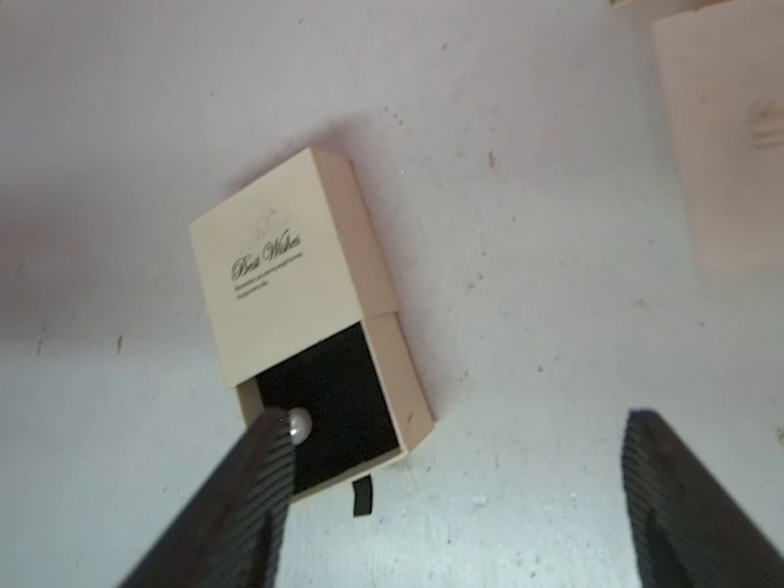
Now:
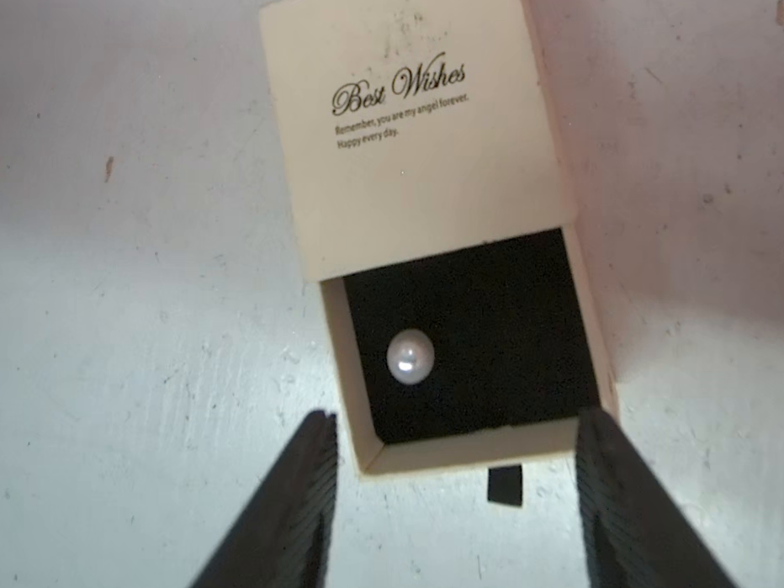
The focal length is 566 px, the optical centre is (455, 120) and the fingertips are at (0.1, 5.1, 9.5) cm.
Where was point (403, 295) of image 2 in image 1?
[288, 385]
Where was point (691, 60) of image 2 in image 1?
[448, 198]
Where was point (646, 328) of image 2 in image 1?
[449, 379]
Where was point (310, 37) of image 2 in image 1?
[217, 235]
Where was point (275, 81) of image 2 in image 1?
[200, 265]
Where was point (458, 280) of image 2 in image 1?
[316, 367]
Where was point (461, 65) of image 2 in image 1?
[297, 235]
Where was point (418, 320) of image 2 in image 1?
[299, 400]
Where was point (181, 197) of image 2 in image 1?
[164, 354]
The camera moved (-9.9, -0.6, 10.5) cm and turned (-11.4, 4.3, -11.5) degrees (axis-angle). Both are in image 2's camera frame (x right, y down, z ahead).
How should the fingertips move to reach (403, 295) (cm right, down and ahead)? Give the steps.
In image 1: (288, 385)
Lens distortion: small
Without the rotation = (288, 385) rotated by (11.4, -4.3, 11.5) degrees = (216, 223)
Shift in x = 216 − 403 = -187 px
Pixels from centre = 216 − 455 = -239 px
Depth = (focal length × move right − pixels from centre × move ahead) / shift = (566 × (-9.9) − (-239) × 10.5) / (-187) = (-5603.4 − (-2509.5)) / (-187) = -3093.9 / (-187) = 16.5 cm
Right of the camera ≈ -1.5 cm
Down from the camera ≈ 4.7 cm
Offset = (right, down, depth) − fingertips = (-1.5, 4.7, 16.5) − (0.1, 5.1, 9.5) = (-1.6, -0.4, 7.0) cm
Between the fingers? no
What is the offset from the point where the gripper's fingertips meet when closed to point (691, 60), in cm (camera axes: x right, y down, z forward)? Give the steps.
In image 1: (448, 198)
Lens distortion: small
Without the rotation = (448, 198) rotated by (11.4, -4.3, 11.5) degrees = (402, 78)
Shift in x = 402 − 691 = -289 px
Pixels from centre = 402 − 455 = -53 px
Depth = (focal length × move right − pixels from centre × move ahead) / shift = (566 × (-9.9) − (-53) × 10.5) / (-289) = (-5603.4 − (-556.5)) / (-289) = -5046.9 / (-289) = 17.5 cm
Right of the camera ≈ 7.3 cm
Down from the camera ≈ -1.7 cm
Offset = (right, down, depth) − fingertips = (7.3, -1.7, 17.5) − (0.1, 5.1, 9.5) = (7.2, -6.8, 8.0) cm
Between the fingers? no
